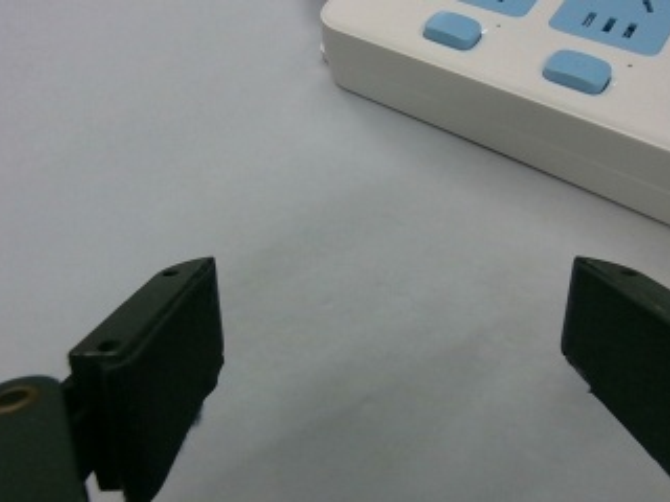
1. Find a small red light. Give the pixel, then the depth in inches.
Not in this picture.
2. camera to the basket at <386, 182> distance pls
No basket in view.
